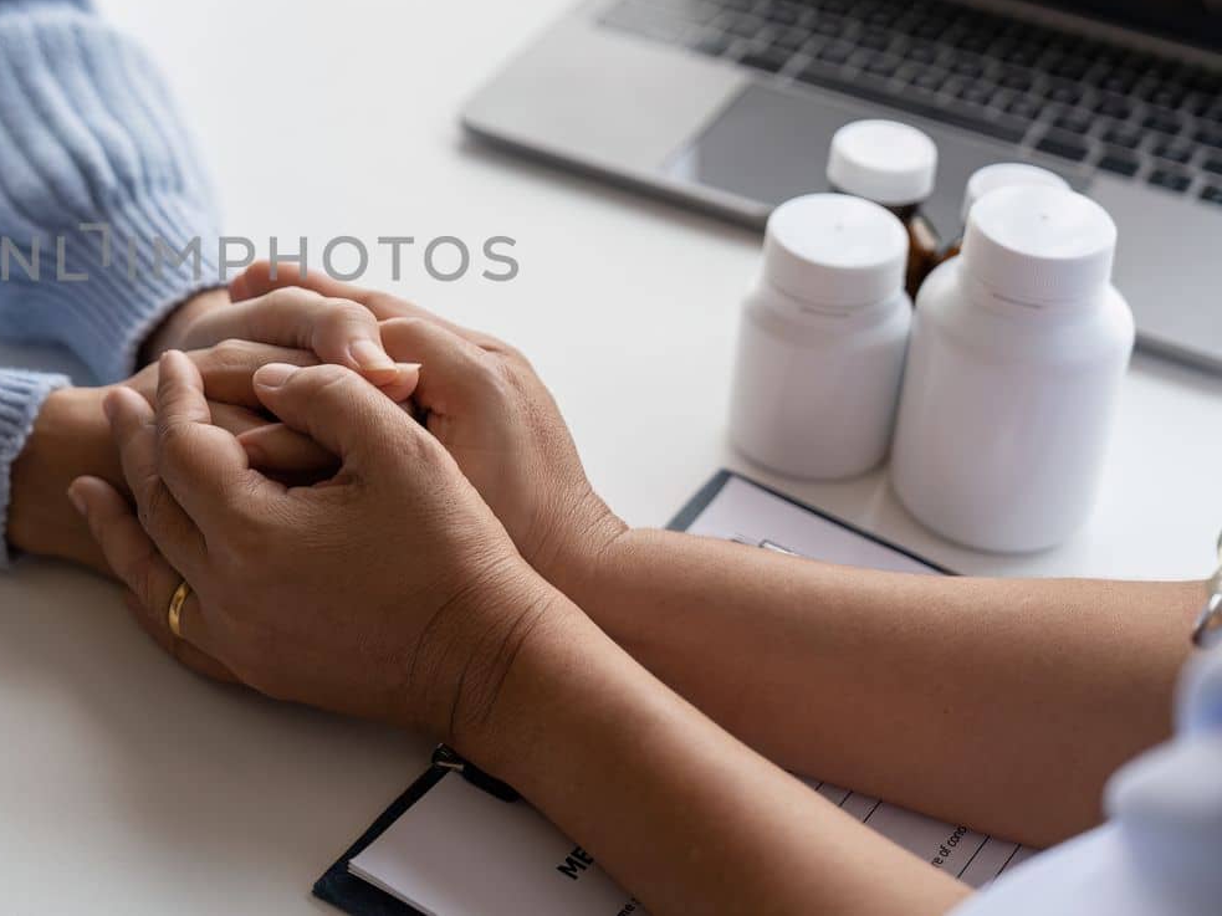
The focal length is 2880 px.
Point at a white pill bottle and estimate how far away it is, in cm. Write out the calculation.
Position in the image: (1013, 374)
Opposite edges: (982, 548), (1053, 190)
Size in pixels = sqrt((1053 - 982)^2 + (548 - 190)^2) = 365 px
True size ≈ 10.2 cm
Depth = focal length * true size / size in pixels = 2880 * 10.2 / 365 = 80.5 cm
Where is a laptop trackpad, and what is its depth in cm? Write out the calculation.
Position in the image: (799, 151)
Opposite edges: (675, 155), (1010, 159)
Size in pixels = sqrt((1010 - 675)^2 + (159 - 155)^2) = 335 px
True size ≈ 11.4 cm
Depth = focal length * true size / size in pixels = 2880 * 11.4 / 335 = 98.0 cm
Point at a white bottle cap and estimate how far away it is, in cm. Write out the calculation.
Position in the image: (1039, 245)
Opposite edges: (966, 239), (1111, 250)
Size in pixels = sqrt((1111 - 966)^2 + (250 - 239)^2) = 145 px
True size ≈ 4.0 cm
Depth = focal length * true size / size in pixels = 2880 * 4.0 / 145 = 79.4 cm
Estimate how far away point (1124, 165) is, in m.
0.97
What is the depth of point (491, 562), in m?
0.77
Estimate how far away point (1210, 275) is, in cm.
91.6
